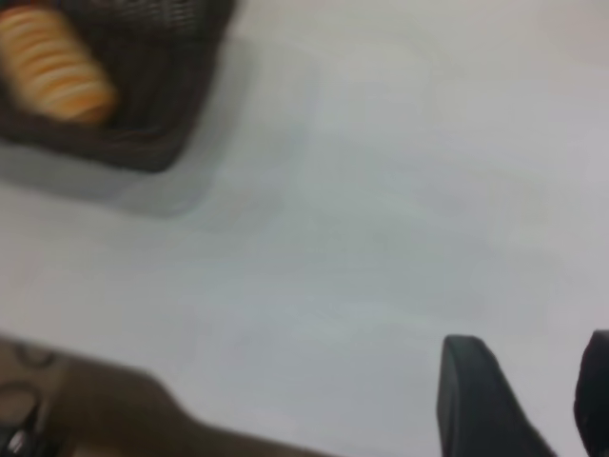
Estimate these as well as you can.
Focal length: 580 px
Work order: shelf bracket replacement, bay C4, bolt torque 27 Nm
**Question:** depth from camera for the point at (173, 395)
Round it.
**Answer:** Roughly 41 centimeters from the viewpoint.

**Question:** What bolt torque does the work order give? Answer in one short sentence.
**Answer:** The bolt torque is 27 Nm.

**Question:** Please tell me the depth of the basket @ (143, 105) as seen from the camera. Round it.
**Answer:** I'd say 50 centimeters.

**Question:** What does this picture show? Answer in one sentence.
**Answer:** A blurry view of a mostly bare white tabletop with a dark basket holding an orange-brown, bread-like item at the upper left, and two black gripper fingers at the lower right.

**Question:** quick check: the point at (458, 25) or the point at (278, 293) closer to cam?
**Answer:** The point at (278, 293) is closer.

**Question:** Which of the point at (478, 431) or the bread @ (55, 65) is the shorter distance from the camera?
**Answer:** The point at (478, 431) is in front.

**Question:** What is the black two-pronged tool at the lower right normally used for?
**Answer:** Gripping and picking things up

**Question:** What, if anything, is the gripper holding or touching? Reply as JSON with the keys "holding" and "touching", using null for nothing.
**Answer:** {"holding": null, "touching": null}

